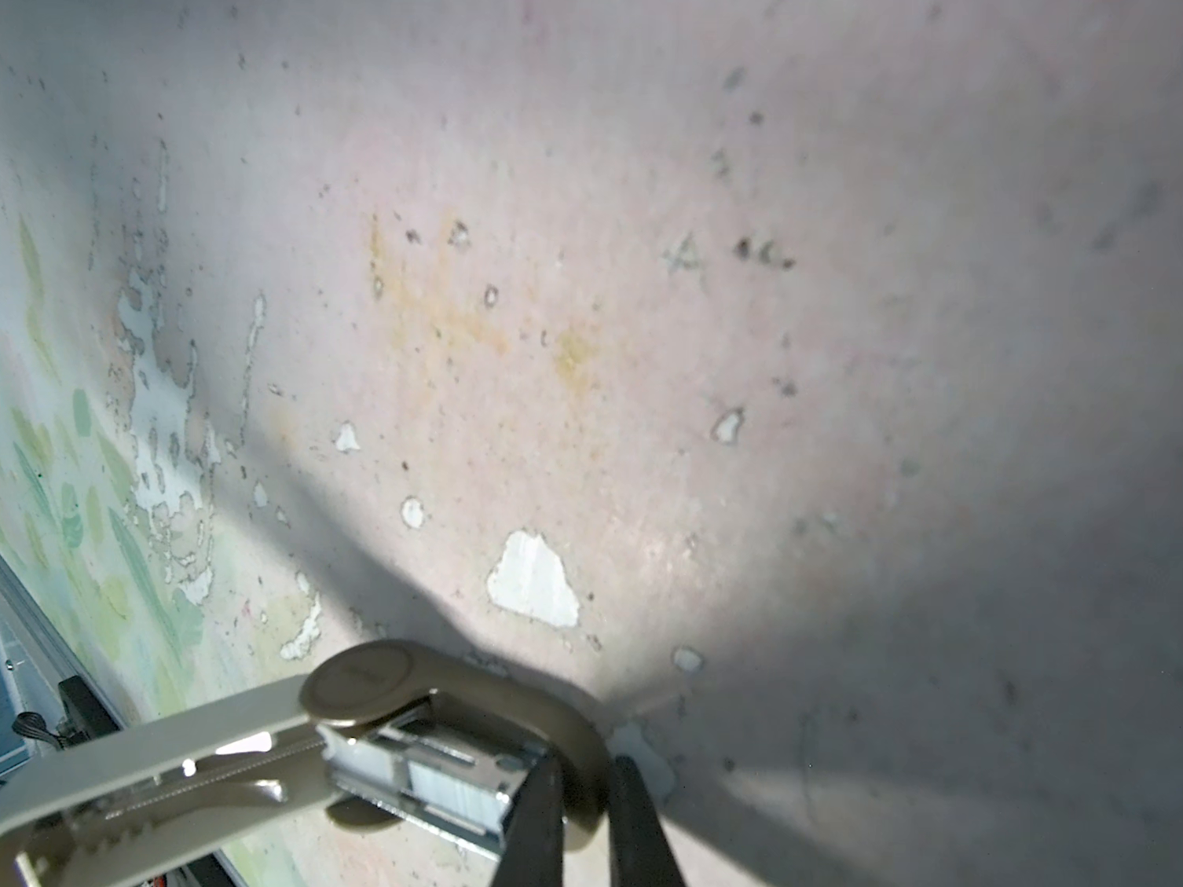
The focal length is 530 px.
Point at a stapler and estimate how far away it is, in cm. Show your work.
Location: (396, 738)
Edge pixels: (9, 782), (645, 788)
Apparent size = √((645 − 9)² + (788 − 782)²) = 636 px
Physical size ≈ 11.1 cm
Distance from the camera = focal length × physical size / apparent size = 530 × 11.1 / 636 = 9.2 cm
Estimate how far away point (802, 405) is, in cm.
6.5
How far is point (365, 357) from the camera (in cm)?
10.8
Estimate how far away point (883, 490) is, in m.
0.063
